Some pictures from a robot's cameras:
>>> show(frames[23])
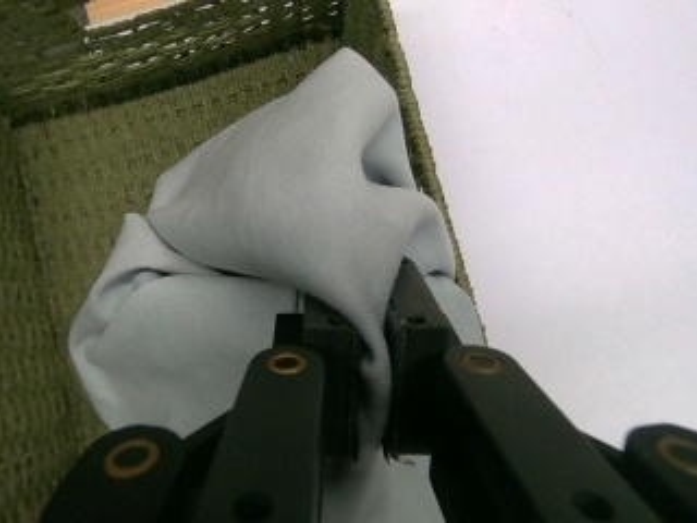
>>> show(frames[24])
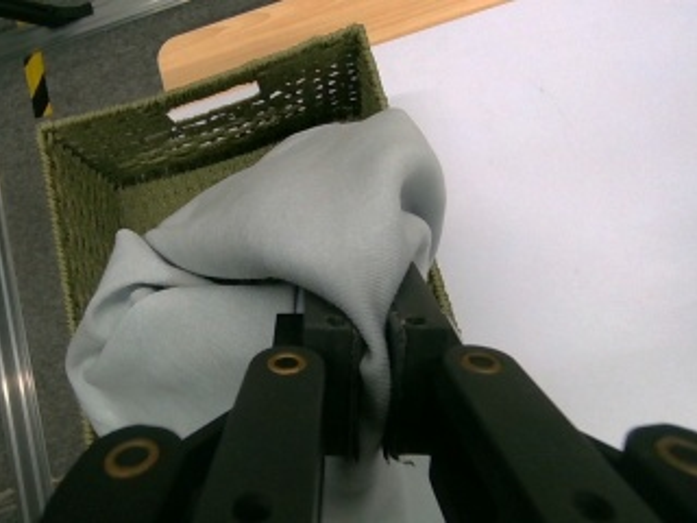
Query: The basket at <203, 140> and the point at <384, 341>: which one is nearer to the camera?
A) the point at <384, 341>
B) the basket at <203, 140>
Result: A
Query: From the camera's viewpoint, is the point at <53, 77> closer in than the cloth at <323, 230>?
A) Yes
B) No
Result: B
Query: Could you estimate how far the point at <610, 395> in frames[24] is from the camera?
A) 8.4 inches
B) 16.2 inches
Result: B
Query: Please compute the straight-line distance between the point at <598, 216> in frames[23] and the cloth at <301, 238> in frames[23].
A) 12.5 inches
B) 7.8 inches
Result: A
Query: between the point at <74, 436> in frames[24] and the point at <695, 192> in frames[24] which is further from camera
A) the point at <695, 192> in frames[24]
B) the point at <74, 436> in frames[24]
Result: B
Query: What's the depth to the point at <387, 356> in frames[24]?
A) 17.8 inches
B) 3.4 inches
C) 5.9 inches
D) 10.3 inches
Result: B
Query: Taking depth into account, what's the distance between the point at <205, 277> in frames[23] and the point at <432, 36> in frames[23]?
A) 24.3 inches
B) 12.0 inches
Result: B
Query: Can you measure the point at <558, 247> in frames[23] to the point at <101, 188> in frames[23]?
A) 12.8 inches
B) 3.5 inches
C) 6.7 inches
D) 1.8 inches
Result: A
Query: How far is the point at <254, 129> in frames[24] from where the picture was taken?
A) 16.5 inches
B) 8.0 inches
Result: A
